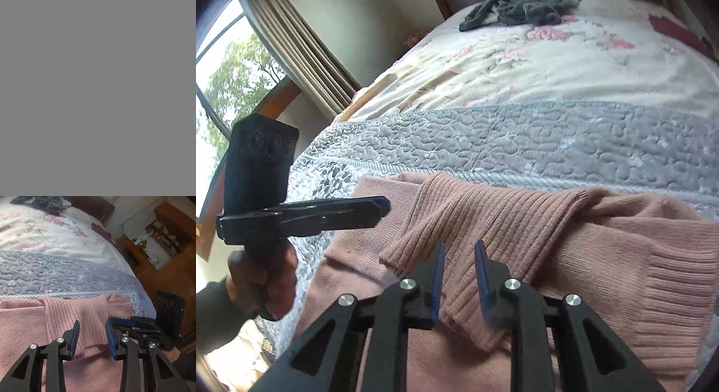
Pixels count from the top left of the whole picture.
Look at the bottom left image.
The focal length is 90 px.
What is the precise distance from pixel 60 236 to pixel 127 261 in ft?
5.604

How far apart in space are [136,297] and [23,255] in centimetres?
54.1

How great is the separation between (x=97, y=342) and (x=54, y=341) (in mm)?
127

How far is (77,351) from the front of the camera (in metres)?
0.136

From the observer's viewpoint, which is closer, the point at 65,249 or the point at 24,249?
the point at 24,249

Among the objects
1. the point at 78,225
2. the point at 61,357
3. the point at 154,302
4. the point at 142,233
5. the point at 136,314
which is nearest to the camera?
the point at 61,357

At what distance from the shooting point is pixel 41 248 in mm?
256

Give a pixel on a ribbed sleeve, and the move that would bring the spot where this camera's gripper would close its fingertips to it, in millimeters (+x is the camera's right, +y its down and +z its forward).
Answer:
[74, 310], offset (-39, -8, 51)

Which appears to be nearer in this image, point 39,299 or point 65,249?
point 39,299

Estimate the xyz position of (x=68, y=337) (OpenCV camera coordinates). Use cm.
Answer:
(-3.0, 4.4, 8.3)

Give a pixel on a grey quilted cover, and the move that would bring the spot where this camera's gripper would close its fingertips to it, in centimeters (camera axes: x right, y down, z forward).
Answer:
(39, 274), offset (-15.0, -9.6, 8.3)

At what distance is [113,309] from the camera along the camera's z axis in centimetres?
28.6

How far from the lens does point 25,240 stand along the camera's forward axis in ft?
0.697

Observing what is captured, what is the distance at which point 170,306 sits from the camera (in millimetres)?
137

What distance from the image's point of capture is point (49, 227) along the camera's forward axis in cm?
35.1

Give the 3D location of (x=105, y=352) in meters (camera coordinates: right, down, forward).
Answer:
(0.020, 0.141, 0.193)

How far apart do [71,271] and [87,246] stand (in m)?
0.277

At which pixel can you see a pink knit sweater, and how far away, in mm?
(17, 328), 99 mm

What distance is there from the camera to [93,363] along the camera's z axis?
0.157m

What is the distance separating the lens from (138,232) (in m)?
1.853

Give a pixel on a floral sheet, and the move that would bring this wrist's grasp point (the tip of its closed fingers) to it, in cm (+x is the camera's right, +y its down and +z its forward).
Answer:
(47, 236), offset (-21.0, -29.7, 17.5)
